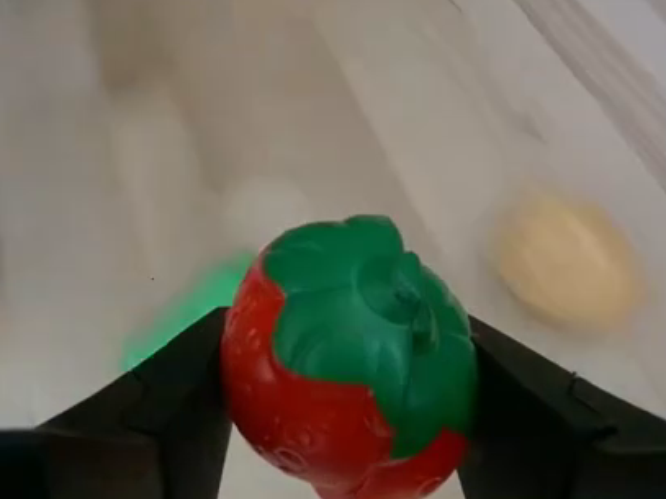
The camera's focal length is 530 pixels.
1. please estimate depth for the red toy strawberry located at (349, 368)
71 mm
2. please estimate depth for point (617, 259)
191 mm
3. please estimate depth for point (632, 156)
239 mm
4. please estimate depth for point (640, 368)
210 mm
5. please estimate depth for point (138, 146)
308 mm
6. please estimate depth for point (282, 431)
73 mm
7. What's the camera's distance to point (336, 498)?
83 mm
